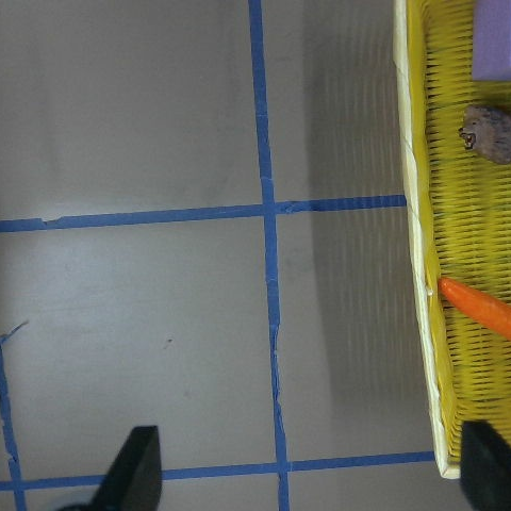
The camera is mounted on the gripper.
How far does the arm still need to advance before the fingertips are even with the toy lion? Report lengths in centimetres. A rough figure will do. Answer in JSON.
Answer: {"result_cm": 22}
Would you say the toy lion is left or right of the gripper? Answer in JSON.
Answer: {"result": "right"}
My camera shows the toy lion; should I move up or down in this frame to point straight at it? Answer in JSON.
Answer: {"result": "up"}
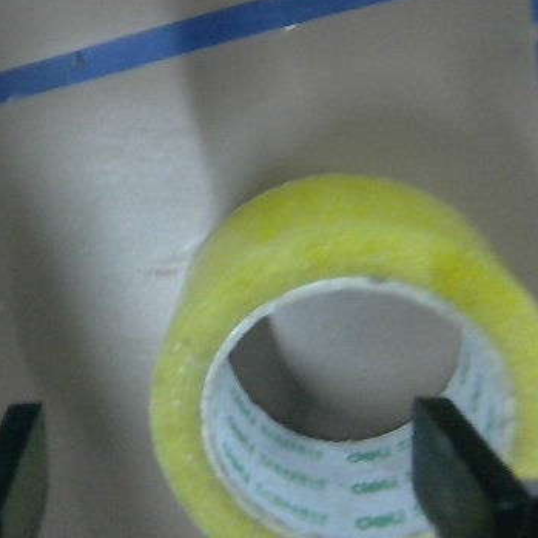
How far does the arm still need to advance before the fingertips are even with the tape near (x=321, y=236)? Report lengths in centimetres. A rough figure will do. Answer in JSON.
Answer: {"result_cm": 2}
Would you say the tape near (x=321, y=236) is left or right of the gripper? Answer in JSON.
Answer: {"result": "right"}
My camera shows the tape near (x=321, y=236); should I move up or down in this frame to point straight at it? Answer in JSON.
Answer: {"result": "up"}
